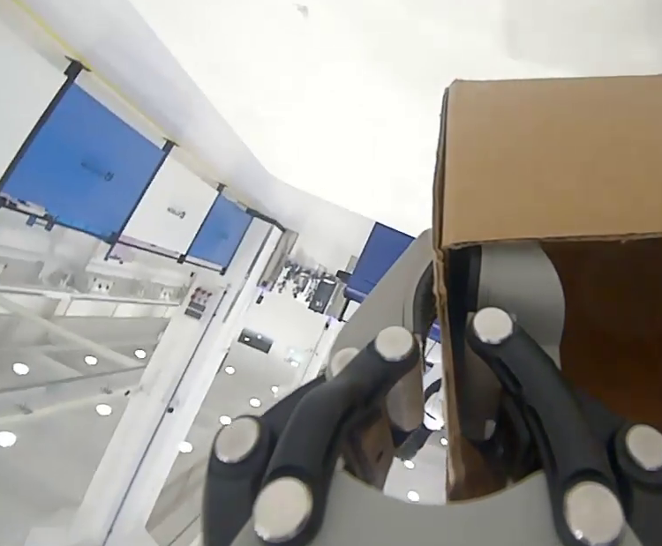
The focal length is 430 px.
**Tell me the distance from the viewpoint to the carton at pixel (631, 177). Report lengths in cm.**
Roughly 8.3 centimeters

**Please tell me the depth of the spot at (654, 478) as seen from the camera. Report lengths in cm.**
Roughly 5.6 centimeters

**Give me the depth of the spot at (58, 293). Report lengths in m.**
Roughly 5.354 meters

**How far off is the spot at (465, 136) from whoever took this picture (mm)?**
Roughly 115 millimeters

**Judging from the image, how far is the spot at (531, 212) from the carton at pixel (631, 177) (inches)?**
Roughly 1.1 inches

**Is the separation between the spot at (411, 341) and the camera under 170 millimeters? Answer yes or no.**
Yes

